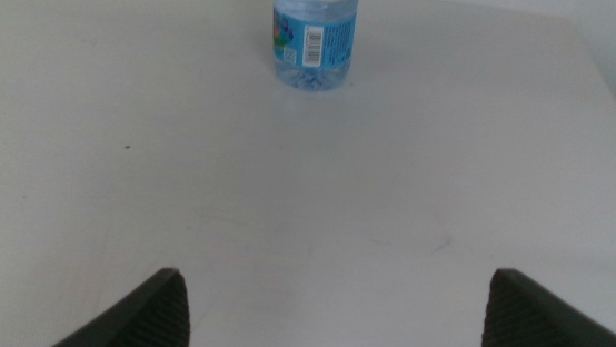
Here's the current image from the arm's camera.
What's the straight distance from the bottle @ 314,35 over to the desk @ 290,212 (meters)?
Roughly 0.140 metres
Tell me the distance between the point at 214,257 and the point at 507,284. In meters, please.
Roughly 0.195 metres
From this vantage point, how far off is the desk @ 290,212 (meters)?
Roughly 0.304 metres
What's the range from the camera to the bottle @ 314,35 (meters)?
Roughly 0.366 metres
